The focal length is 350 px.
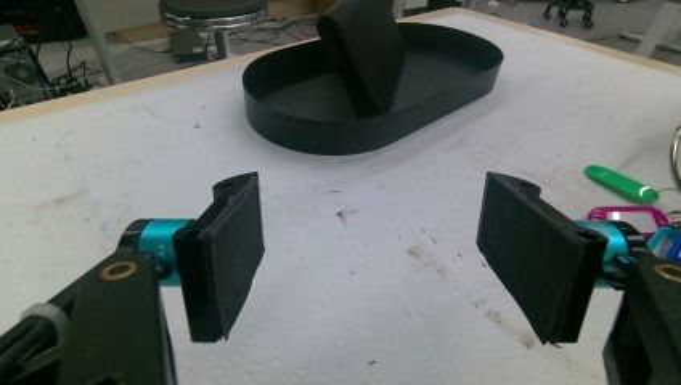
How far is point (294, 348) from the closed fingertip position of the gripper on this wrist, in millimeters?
83

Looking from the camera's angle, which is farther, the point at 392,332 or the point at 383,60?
the point at 383,60

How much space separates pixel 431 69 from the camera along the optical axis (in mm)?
406

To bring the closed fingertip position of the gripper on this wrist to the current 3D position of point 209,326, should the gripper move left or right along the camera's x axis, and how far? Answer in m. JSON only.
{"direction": "left", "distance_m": 0.039}

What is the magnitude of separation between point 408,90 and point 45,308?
34.8 centimetres

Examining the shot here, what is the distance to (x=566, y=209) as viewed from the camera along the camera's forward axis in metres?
0.235

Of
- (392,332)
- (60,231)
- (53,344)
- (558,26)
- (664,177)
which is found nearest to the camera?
(53,344)

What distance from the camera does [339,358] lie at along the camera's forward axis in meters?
0.155

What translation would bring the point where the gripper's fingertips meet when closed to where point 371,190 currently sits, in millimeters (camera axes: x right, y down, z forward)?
(12, -9, 128)

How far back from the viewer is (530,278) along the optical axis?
84 millimetres

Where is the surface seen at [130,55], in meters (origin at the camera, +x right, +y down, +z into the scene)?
(-1.180, -0.773, 1.945)

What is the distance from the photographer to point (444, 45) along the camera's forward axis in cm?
43.5

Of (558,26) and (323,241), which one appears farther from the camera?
(558,26)

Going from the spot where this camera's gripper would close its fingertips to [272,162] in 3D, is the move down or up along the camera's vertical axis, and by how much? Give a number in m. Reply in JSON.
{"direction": "up", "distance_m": 0.030}

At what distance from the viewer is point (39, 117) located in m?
0.292

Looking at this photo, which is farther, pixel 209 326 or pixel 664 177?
pixel 664 177

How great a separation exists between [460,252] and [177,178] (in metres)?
0.192

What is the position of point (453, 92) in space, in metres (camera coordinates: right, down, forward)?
(0.100, -0.089, 0.309)

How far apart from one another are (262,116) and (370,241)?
132 millimetres

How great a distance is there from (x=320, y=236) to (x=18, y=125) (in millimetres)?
274

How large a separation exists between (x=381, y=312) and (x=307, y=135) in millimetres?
140

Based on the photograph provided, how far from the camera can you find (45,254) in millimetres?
190

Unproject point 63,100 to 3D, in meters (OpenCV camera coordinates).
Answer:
(-0.255, -0.085, 0.318)

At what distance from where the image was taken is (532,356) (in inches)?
6.27

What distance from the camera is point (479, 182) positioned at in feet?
0.829

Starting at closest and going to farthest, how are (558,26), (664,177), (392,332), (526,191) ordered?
(526,191)
(392,332)
(664,177)
(558,26)

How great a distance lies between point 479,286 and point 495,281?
10mm
